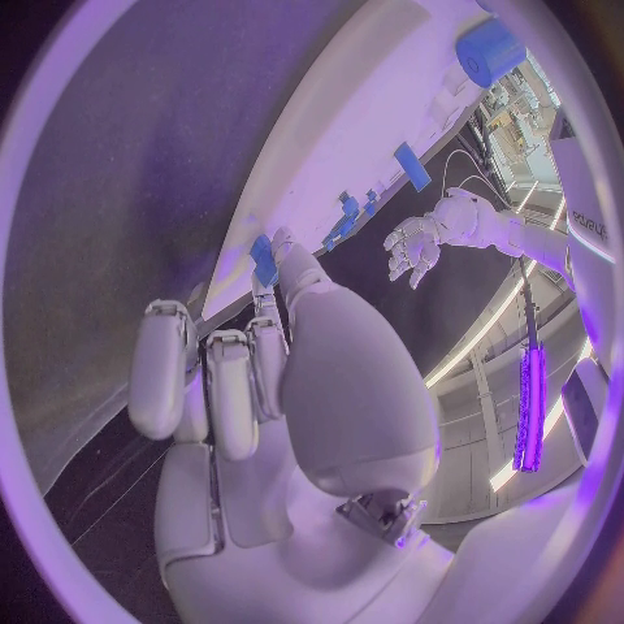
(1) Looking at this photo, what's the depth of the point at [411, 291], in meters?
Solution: approximately 1.062 m
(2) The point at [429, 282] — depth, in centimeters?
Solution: approximately 102.6 cm
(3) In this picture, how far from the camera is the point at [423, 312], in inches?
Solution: approximately 43.2 in
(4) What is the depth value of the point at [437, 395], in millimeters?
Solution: approximately 2270 mm
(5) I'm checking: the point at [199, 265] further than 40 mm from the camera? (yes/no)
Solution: yes
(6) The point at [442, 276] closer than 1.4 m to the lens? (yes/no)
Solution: yes
